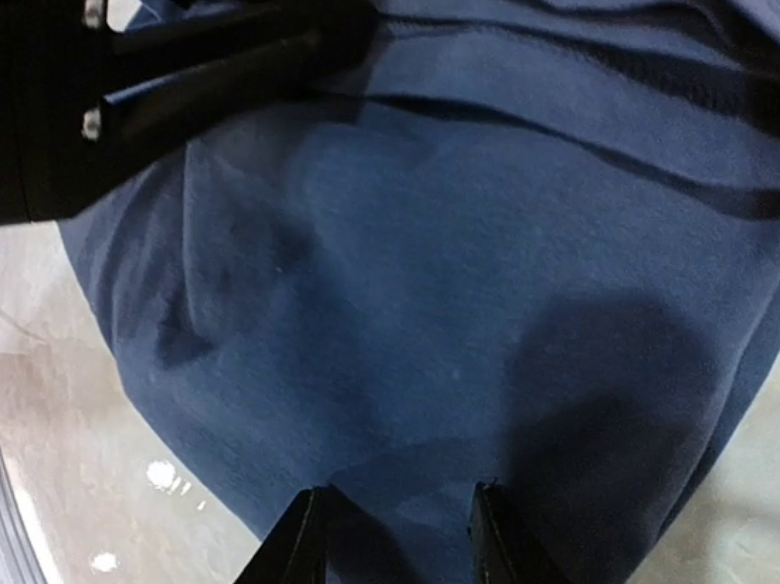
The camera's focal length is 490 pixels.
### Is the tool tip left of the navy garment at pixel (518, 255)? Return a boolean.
true

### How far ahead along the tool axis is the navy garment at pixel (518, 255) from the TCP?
21 millimetres

